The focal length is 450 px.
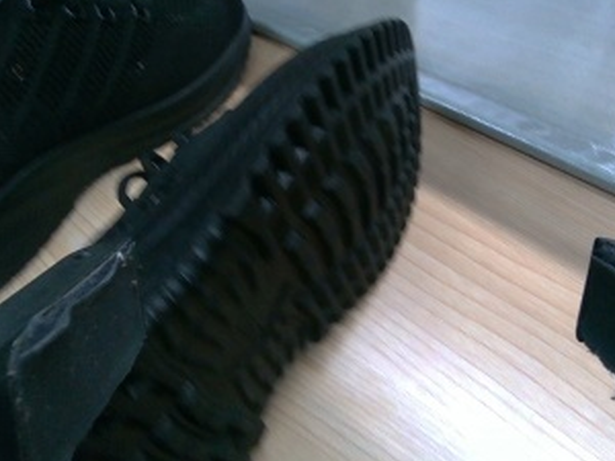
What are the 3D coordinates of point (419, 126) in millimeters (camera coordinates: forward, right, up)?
(207, 52, 49)

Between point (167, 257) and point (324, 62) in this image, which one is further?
point (324, 62)

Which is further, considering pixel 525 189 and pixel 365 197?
pixel 525 189

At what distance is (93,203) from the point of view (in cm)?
25.2

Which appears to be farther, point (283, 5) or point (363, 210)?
point (283, 5)

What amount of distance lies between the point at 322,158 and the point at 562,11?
1.002 feet

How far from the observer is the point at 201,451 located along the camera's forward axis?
13.4cm

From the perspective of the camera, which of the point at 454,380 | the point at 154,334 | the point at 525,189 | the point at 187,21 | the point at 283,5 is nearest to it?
the point at 154,334

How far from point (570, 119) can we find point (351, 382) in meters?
0.205

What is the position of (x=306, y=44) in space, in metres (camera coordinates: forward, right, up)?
(0.325, 0.000, 0.137)

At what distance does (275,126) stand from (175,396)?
8.1cm

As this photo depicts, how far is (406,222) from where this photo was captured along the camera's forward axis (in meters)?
0.221

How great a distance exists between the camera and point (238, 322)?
0.136 m

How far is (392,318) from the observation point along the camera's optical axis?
0.197 m

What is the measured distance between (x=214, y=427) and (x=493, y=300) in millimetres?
130

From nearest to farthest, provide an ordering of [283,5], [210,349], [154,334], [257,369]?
1. [154,334]
2. [210,349]
3. [257,369]
4. [283,5]

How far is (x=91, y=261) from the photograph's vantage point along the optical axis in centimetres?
7.7

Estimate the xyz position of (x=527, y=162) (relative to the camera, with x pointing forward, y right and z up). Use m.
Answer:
(0.244, 0.123, 0.038)

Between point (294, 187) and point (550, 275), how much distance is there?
0.453ft

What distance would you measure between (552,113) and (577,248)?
0.325 ft

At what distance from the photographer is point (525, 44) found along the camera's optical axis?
309 millimetres

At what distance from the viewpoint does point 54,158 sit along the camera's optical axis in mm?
230

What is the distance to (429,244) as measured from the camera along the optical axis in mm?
218
